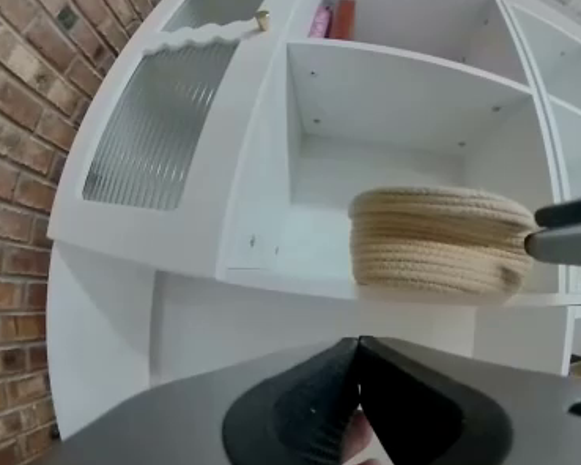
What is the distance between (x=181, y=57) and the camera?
12.09 inches

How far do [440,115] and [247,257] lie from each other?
39.4cm

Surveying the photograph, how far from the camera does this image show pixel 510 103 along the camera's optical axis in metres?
0.24

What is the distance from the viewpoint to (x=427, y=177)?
45.6 cm

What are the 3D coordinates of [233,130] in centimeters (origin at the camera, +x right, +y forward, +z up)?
(-6.3, 24.8, 10.7)

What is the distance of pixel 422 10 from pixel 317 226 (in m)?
0.56

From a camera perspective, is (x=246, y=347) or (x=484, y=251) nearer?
(x=484, y=251)

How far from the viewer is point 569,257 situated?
0.340 ft

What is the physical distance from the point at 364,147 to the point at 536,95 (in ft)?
1.15

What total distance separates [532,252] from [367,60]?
0.32 m

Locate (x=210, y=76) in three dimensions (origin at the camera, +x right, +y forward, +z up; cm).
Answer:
(-11.4, 28.4, 19.9)

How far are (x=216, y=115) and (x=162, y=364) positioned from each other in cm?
62.0

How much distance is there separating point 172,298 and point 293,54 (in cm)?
59.2

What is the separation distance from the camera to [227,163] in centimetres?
24.1

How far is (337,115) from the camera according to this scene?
1.395ft

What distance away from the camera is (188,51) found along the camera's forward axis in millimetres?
303

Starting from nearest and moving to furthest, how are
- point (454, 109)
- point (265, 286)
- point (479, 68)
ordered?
point (265, 286) < point (454, 109) < point (479, 68)

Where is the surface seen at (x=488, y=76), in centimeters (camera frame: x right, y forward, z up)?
(27.2, 22.5, 23.3)

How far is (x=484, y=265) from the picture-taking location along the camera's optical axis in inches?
6.30

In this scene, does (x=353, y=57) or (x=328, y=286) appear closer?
(x=328, y=286)

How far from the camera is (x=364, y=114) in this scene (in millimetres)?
400

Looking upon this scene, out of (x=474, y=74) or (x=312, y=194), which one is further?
(x=312, y=194)

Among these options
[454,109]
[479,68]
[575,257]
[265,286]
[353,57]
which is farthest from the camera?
[479,68]
